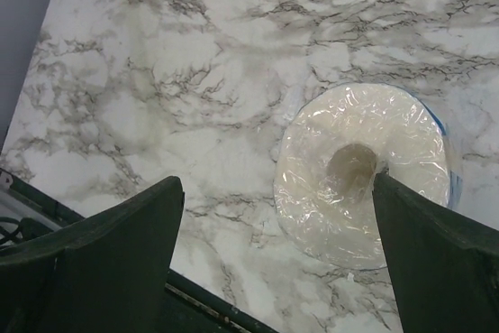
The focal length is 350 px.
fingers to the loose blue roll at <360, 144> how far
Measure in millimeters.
76 millimeters

